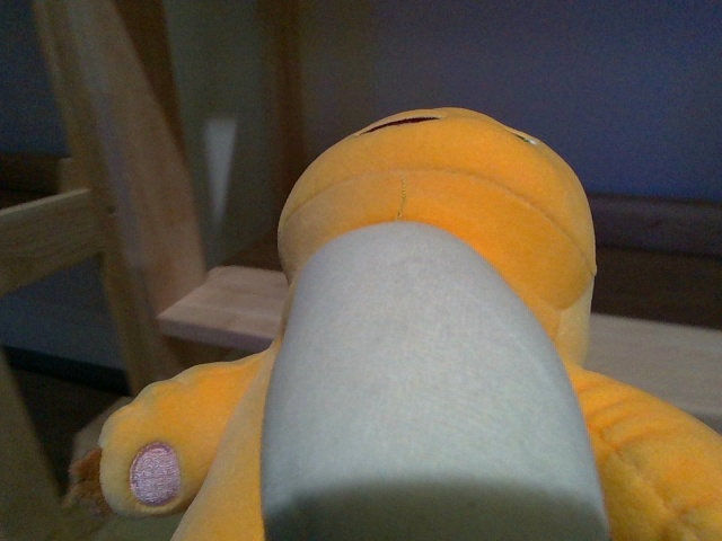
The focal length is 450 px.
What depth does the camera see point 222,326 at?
Approximately 36.3cm.

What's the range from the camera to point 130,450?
Approximately 11.8cm.

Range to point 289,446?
Approximately 8.4cm.

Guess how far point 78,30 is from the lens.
Approximately 28.9cm.

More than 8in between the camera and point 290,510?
No.

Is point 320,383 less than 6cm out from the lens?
No.

